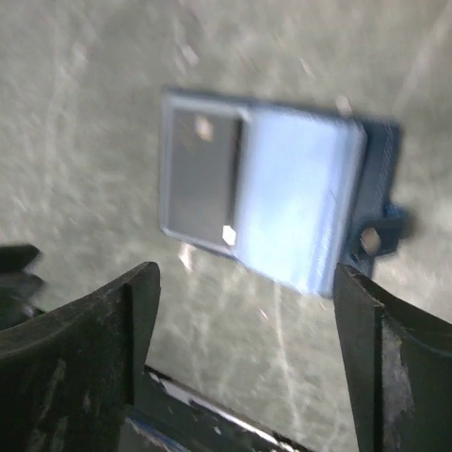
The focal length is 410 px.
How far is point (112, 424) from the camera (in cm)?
10.2
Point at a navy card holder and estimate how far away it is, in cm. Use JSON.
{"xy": [278, 169], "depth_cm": 22.6}
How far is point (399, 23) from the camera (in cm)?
18.7
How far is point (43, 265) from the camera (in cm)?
43.7
